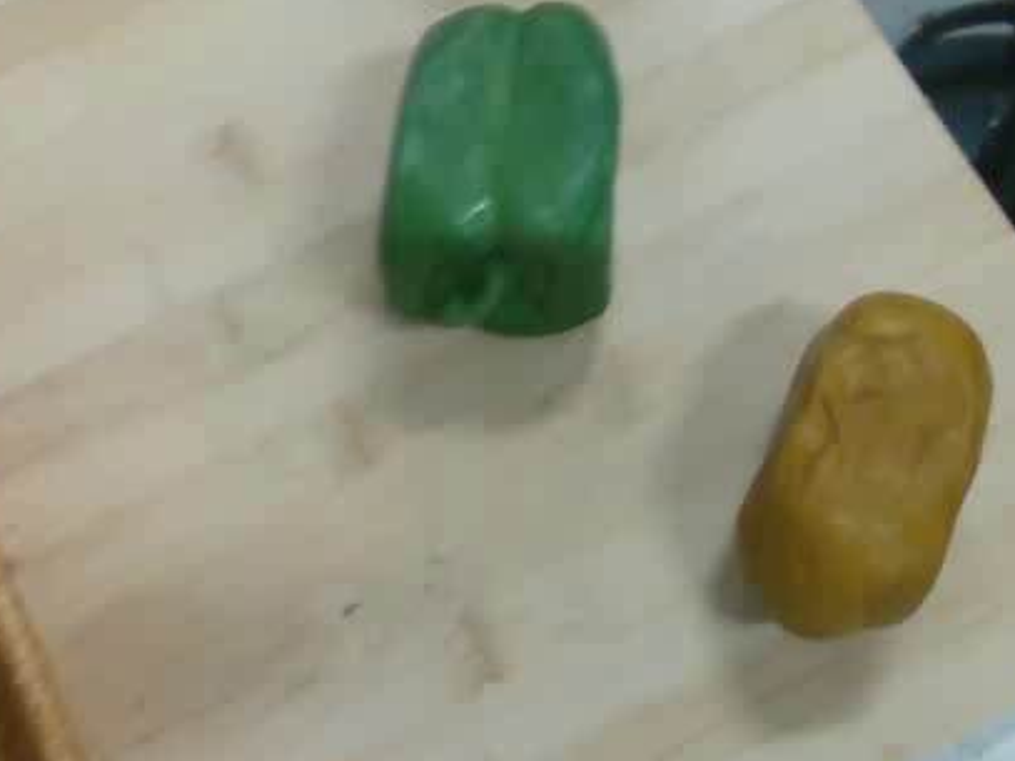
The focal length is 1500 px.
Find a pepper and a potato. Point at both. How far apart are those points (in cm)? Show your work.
Pepper: at (507, 138), depth ≈ 38.6 cm
Potato: at (856, 495), depth ≈ 36.6 cm
Gap in the image plane ≈ 12.4 cm
Depth gap = 38.6 − 36.6 = 2.0 cm
Straight-line distance = √(gap in the image plane² + depth gap²) = √(12.4² + 2.0²) = 12.6 cm
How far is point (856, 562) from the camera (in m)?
0.363
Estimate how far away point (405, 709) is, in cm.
41.3
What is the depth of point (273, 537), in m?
0.426
